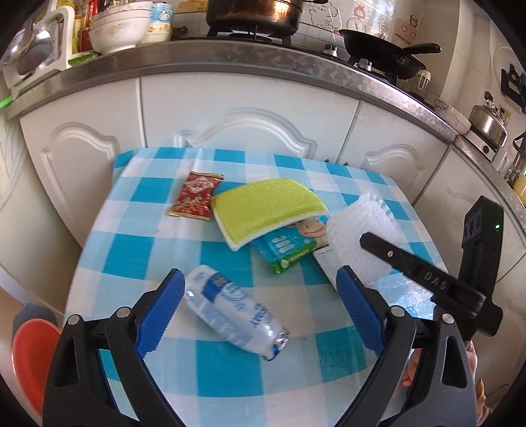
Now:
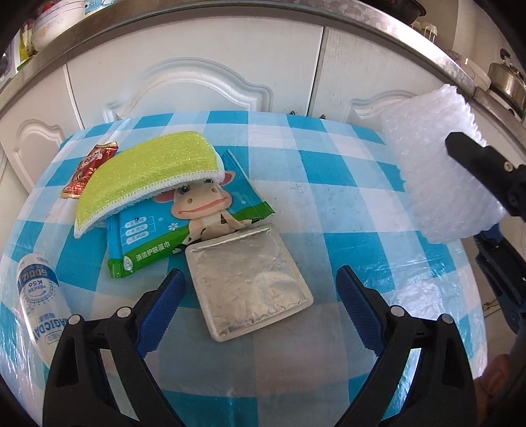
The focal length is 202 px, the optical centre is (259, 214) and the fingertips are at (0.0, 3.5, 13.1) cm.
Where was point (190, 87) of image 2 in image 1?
[261, 132]
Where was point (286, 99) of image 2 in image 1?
[326, 150]
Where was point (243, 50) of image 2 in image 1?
[305, 112]
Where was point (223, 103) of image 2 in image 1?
[281, 148]
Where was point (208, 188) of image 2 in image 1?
[314, 219]
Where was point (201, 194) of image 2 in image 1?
[311, 223]
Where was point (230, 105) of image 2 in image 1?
[286, 151]
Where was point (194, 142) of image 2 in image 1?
[305, 191]
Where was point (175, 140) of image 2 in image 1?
[287, 185]
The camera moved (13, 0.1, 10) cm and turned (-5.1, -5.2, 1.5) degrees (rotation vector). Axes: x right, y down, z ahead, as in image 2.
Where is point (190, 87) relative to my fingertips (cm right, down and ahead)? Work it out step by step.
In image 1: (261, 132)
Lens distortion: too large to triangulate
Depth by eye ≈ 23.8 cm
Right of the camera ≈ -10.0 cm
Down from the camera ≈ -18.5 cm
From the fingertips = (right, down, depth) - fingertips = (-10.0, -18.5, 23.8) - (0.0, 3.5, 13.1) = (-10.0, -22.0, 10.7) cm
Between the fingers? no
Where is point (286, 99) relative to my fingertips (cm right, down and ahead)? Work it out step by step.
In image 1: (326, 150)
Lens distortion: large, but it has little effect on this depth
Corrected for the turn = (326, 150) rotated by (5.1, 5.2, -1.5) degrees = (348, 125)
Shift in x = 348 - 286 = 62 px
Pixels from centre = 348 - 259 = 89 px
Depth = (focal length × move right - pixels from centre × move ahead) / shift = (202 × 13 - 89 × 10) / 62 = (2626 - 890) / 62 = 1736 / 62 = 28.0 cm
Right of the camera ≈ 4.2 cm
Down from the camera ≈ -18.2 cm
From the fingertips = (right, down, depth) - fingertips = (4.2, -18.2, 28.0) - (0.0, 3.5, 13.1) = (4.2, -21.7, 14.9) cm
Between the fingers? no
